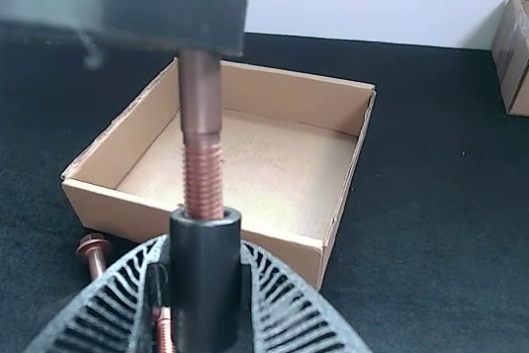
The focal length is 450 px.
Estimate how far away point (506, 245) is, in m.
0.262
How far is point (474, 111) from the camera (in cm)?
36.0
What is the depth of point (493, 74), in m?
0.397
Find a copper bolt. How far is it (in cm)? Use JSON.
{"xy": [92, 250], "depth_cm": 26.6}
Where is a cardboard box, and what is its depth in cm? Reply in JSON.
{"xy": [514, 47], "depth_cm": 35.5}
